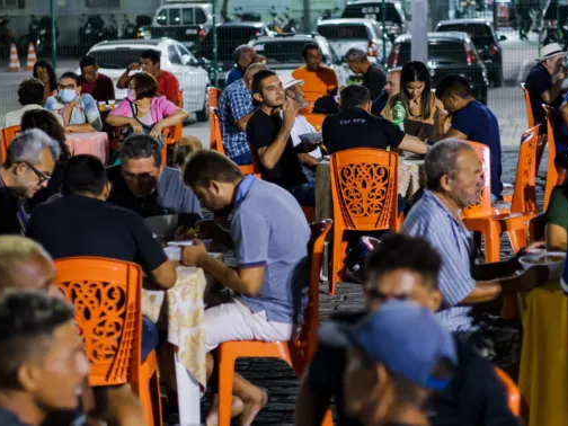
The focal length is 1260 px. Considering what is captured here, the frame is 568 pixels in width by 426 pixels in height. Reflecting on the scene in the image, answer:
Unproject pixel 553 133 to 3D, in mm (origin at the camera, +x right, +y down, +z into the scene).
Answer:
(2214, -652, 10333)

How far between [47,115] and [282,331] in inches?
108

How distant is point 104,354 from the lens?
187 inches

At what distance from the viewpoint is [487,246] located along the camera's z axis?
767 cm

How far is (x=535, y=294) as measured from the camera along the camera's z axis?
15.8 feet

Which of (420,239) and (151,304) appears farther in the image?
(151,304)

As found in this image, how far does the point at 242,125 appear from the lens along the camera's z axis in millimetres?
9692

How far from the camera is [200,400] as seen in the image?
5458mm

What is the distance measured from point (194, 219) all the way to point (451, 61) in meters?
13.9

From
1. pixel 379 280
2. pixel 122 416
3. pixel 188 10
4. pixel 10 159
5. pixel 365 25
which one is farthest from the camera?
pixel 188 10

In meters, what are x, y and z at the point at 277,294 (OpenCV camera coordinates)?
(-0.03, 0.34, 5.33)

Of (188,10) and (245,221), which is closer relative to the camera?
(245,221)

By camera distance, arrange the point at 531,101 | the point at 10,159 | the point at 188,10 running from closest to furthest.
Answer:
the point at 10,159, the point at 531,101, the point at 188,10

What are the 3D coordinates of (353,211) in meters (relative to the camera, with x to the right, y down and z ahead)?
(0.45, -0.01, 8.24)

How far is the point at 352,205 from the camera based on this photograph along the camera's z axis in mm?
8229

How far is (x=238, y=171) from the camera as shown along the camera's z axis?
5315 millimetres

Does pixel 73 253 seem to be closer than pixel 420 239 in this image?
No

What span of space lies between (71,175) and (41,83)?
5503 millimetres

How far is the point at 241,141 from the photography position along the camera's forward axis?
10.0 metres

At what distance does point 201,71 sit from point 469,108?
1200cm

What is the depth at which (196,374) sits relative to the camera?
204 inches

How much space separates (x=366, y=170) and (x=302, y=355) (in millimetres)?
2909

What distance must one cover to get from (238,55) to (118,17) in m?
17.1
